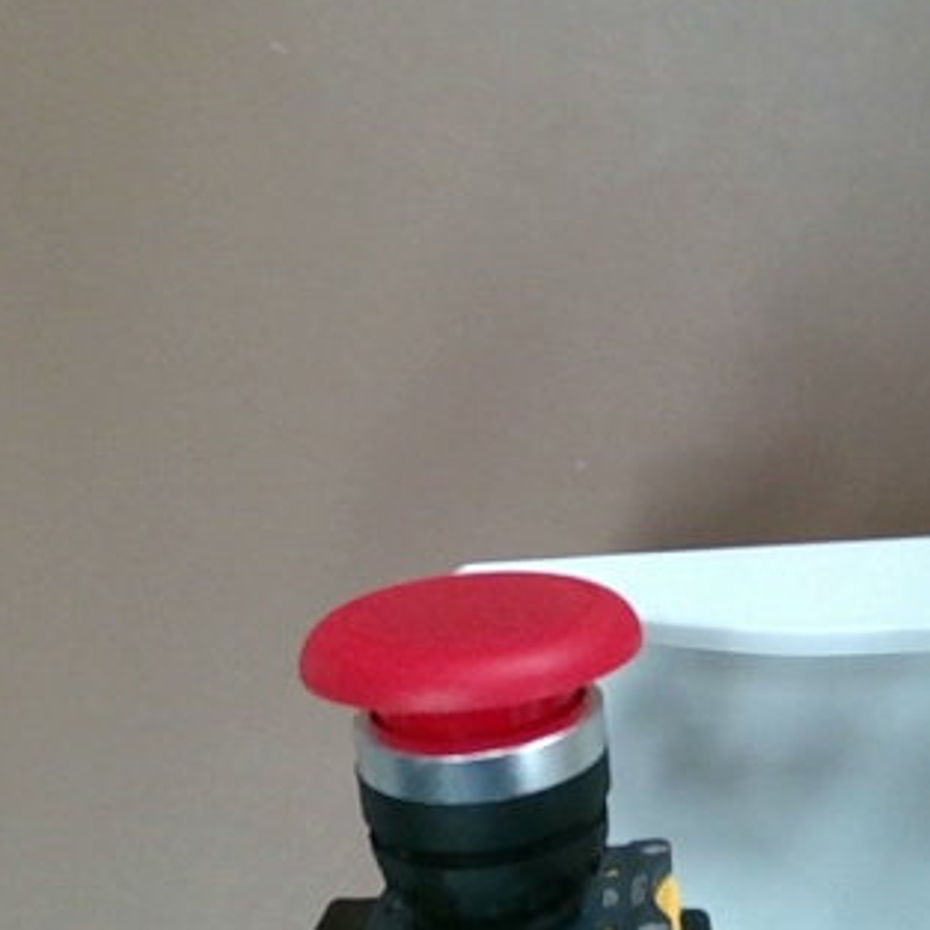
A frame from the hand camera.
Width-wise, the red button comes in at 3.5 centimetres.
